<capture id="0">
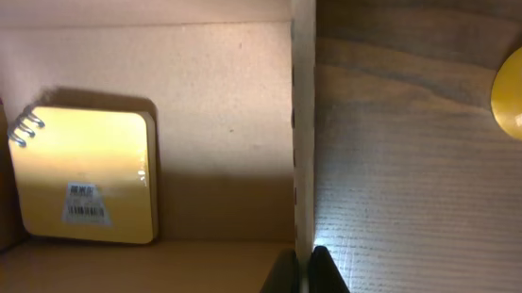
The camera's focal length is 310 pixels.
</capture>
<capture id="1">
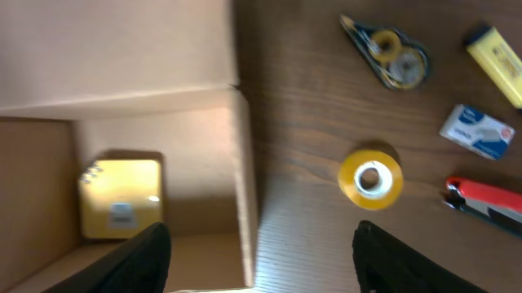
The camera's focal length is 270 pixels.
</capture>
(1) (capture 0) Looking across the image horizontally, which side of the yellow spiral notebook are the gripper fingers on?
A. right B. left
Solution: A
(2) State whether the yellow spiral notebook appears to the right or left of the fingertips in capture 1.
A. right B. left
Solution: B
